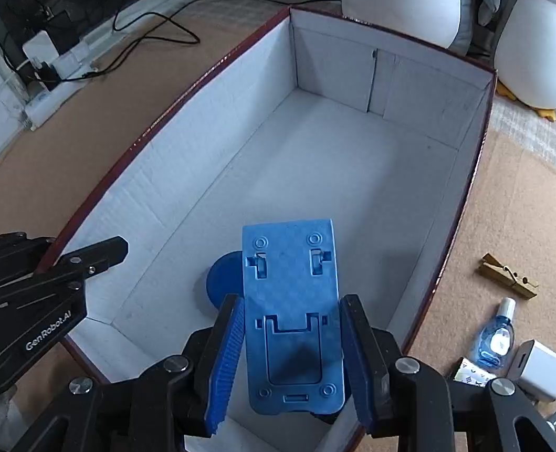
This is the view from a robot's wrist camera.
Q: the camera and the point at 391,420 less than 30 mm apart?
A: no
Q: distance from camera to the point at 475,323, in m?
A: 0.207
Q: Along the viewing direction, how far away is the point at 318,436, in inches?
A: 7.3
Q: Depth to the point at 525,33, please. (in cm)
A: 22.9
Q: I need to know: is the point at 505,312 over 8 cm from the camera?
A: yes
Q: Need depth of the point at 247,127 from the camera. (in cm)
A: 29.0
